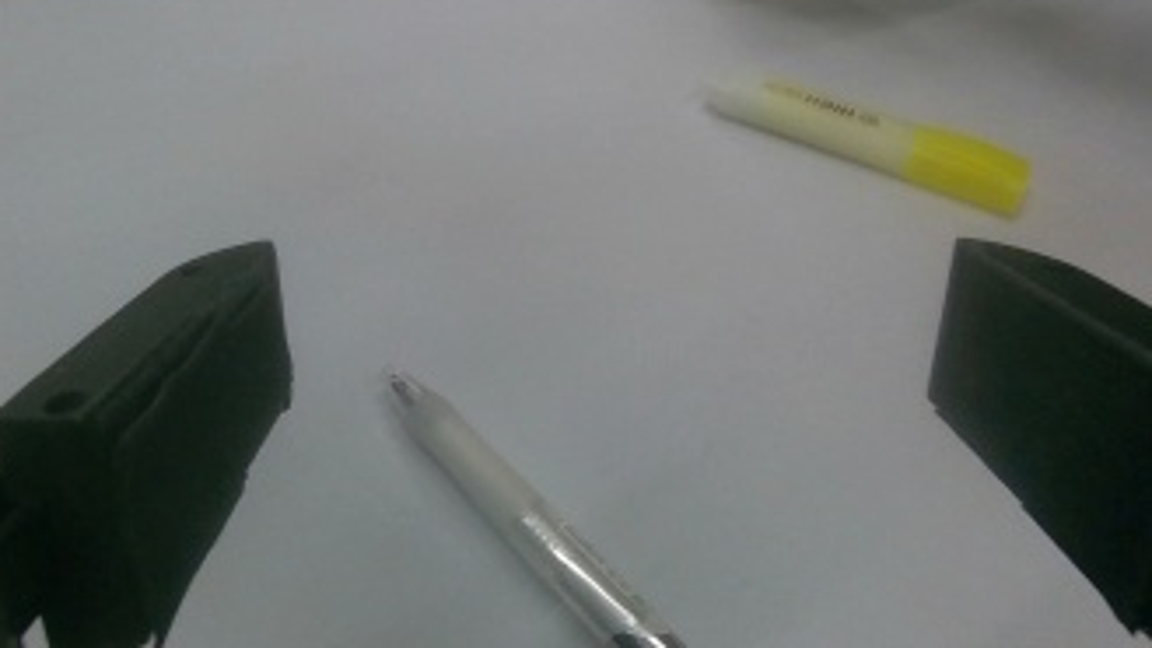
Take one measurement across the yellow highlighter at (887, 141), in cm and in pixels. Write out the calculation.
Physical size ≈ 11.7 cm
Edges: (716, 84), (1028, 188)
Size in the image = sqrt((1028 - 716)^2 + (188 - 84)^2) = 329 px
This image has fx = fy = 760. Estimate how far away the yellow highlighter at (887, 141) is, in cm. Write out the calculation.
Depth = focal length * physical size / size in the image = 760 * 11.7 / 329 = 27.0 cm
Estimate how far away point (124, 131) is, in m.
0.284
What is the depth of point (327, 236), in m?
0.245
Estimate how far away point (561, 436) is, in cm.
19.2
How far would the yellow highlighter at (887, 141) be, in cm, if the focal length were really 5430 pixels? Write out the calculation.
Depth = focal length * physical size / size in the image = 5430 * 11.7 / 329 = 193.1 cm
